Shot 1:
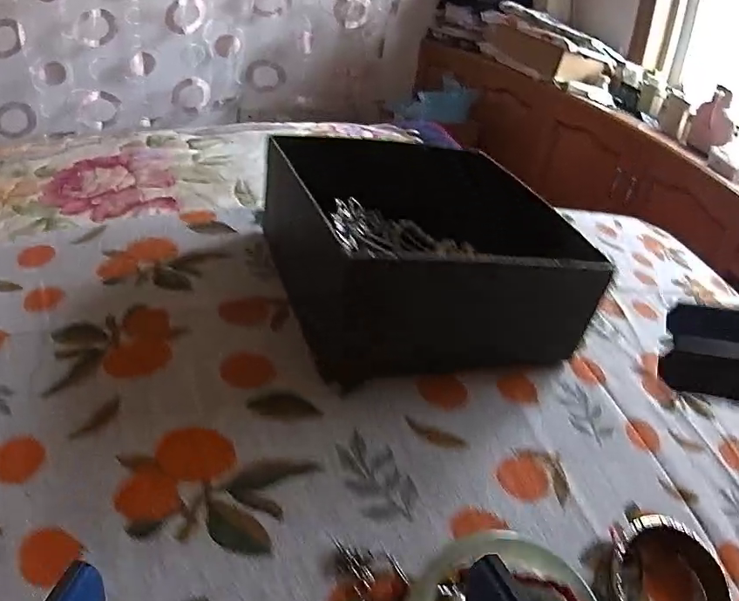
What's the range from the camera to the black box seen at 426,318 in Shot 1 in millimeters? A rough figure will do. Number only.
198
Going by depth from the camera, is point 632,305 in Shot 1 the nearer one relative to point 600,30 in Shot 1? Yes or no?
Yes
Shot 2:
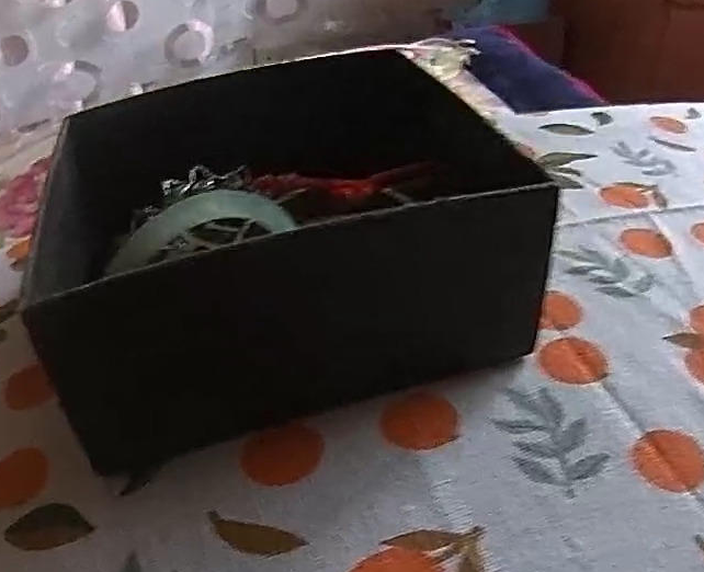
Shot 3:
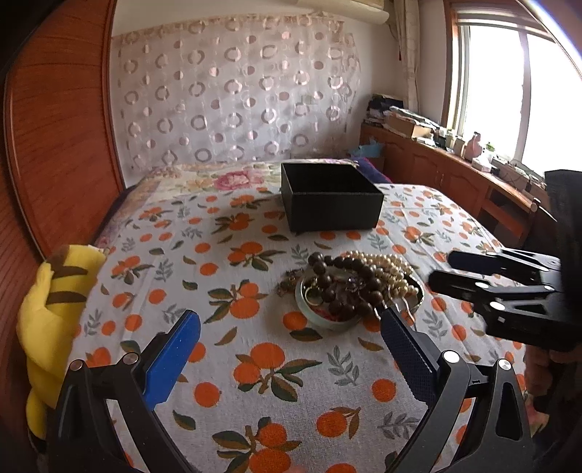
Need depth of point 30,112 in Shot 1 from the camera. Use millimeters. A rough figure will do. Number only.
1568
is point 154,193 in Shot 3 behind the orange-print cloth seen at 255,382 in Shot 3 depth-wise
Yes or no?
Yes
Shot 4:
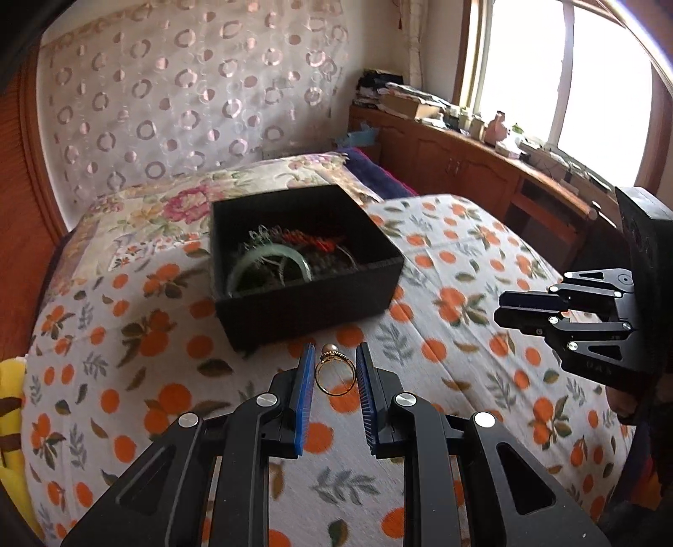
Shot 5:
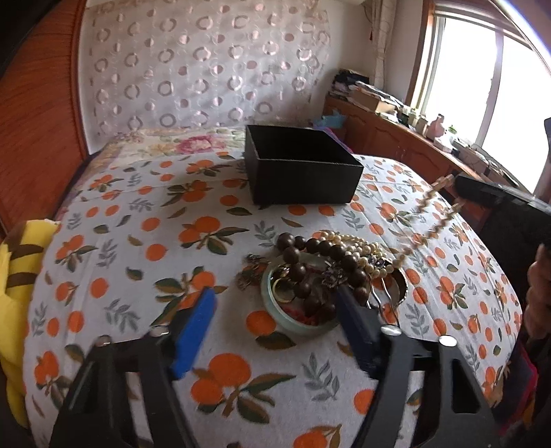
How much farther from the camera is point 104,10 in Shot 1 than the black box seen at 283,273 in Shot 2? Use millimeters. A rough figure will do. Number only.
1363
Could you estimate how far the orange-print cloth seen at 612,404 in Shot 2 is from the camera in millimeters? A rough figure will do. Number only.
172
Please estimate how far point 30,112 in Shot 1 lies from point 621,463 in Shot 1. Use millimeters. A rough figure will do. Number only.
2024
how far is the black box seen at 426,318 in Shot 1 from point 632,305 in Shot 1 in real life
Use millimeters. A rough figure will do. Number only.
196
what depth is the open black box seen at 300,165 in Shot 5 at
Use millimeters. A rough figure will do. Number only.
208
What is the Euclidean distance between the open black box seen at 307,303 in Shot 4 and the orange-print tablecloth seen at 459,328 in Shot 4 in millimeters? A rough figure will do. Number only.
132
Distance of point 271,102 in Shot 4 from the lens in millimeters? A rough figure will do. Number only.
1507
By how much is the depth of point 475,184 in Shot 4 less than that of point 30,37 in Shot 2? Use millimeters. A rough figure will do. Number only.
504
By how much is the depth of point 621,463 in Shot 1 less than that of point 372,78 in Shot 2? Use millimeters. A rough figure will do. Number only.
48
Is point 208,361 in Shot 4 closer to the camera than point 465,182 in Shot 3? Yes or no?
Yes
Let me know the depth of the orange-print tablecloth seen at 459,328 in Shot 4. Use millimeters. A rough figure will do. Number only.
202
